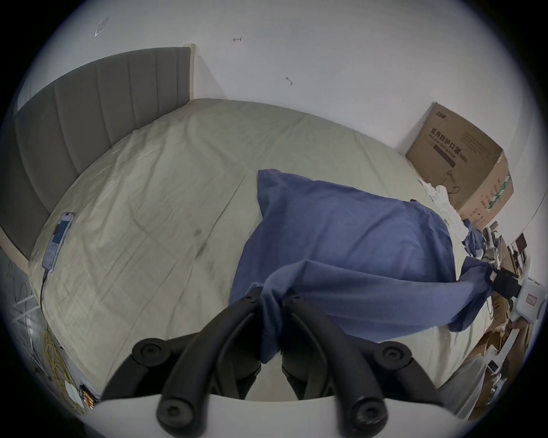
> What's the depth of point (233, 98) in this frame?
Roughly 0.784 metres
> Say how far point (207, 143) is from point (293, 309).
Roughly 0.443 metres
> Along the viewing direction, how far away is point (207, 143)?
Roughly 0.387 metres
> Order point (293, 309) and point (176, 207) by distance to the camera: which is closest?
Point (293, 309)
